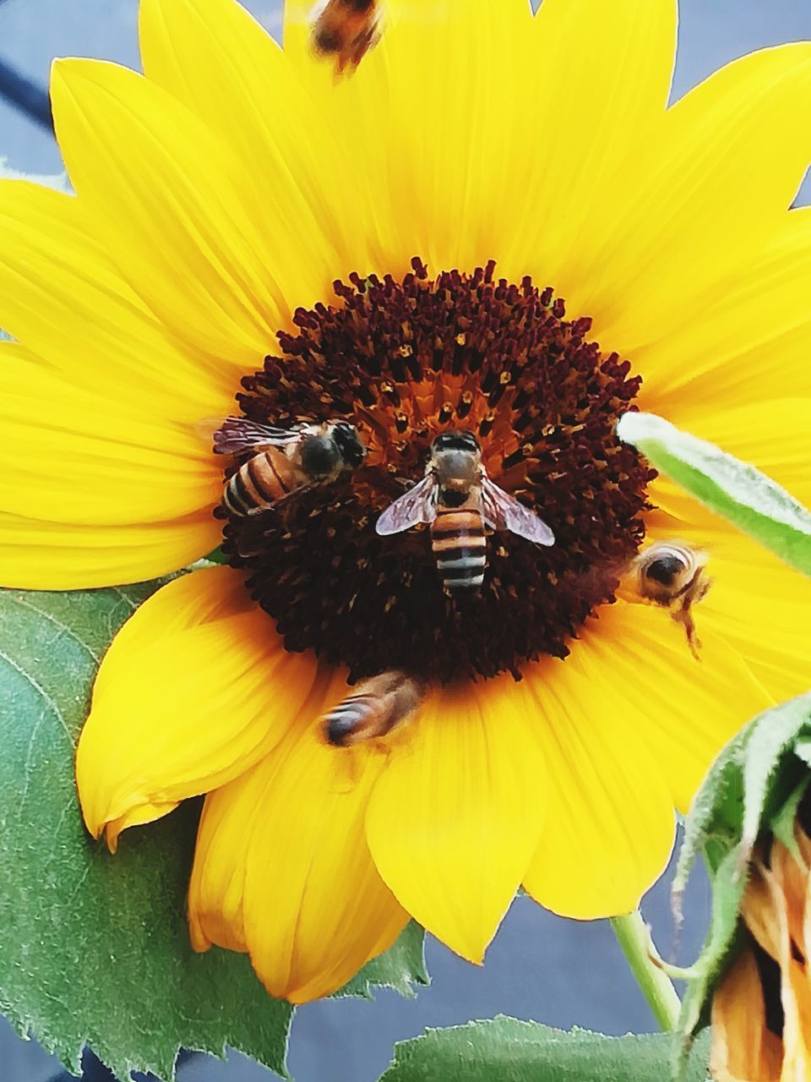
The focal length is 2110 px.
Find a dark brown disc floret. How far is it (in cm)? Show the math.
Pixel: (397, 419)
Opposite edges: (365, 675), (524, 279)
Size in the image = √((524 - 365)² + (675 - 279)²) = 427 px
Physical size ≈ 4.1 cm
Depth = focal length · physical size / size in the image = 2110 · 4.1 / 427 = 20.3 cm
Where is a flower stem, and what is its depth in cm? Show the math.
Pixel: (647, 967)
Opposite edges: (624, 916), (674, 1028)
Size in the image = √((674 - 624)² + (1028 - 916)²) = 123 px
Physical size ≈ 1.3 cm
Depth = focal length · physical size / size in the image = 2110 · 1.3 / 123 = 22.3 cm
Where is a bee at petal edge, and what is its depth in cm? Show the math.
Pixel: (284, 460)
Opposite edges: (228, 480), (361, 444)
Size in the image = √((361 - 228)² + (480 - 444)²) = 138 px
Physical size ≈ 1.3 cm
Depth = focal length · physical size / size in the image = 2110 · 1.3 / 138 = 19.9 cm
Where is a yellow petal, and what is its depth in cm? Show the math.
Pixel: (296, 866)
Opposite edges: (291, 1000), (325, 680)
Size in the image = √((325 - 291)² + (1000 - 680)²) = 322 px
Physical size ≈ 3.0 cm
Depth = focal length · physical size / size in the image = 2110 · 3.0 / 322 = 19.7 cm
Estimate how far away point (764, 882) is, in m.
0.145
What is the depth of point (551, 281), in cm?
21.1
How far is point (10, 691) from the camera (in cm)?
19.7
